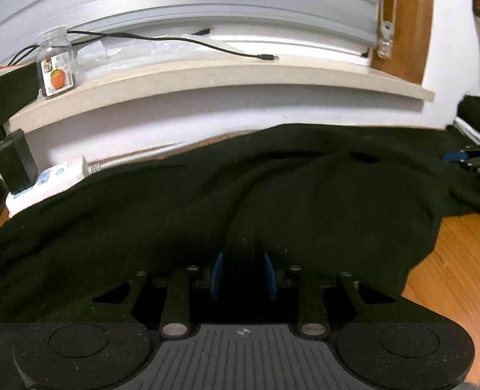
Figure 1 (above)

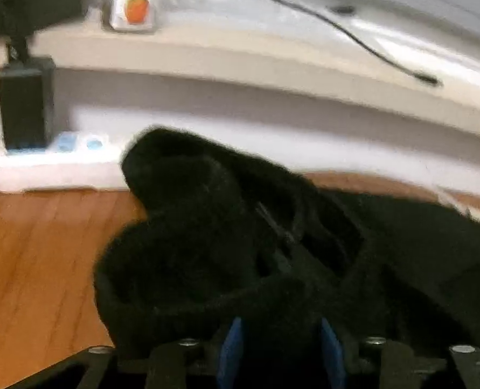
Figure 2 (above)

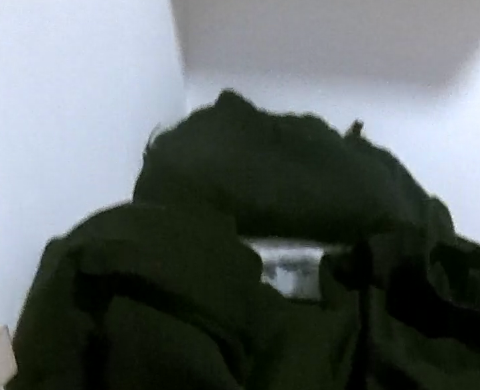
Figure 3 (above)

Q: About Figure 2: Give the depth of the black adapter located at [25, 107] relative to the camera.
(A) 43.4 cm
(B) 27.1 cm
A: (B)
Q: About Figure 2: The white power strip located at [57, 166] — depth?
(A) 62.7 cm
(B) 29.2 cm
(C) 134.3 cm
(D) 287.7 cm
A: (B)
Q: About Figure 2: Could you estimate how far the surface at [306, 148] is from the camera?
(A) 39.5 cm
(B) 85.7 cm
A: (A)
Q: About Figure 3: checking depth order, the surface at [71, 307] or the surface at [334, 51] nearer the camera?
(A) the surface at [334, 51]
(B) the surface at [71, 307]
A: (B)
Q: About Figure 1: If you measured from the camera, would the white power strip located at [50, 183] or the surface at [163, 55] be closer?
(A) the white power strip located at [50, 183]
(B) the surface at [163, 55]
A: (A)
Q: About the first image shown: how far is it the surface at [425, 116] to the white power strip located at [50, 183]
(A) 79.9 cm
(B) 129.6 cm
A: (A)
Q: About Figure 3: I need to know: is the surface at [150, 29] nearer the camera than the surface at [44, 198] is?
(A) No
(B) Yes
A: (A)
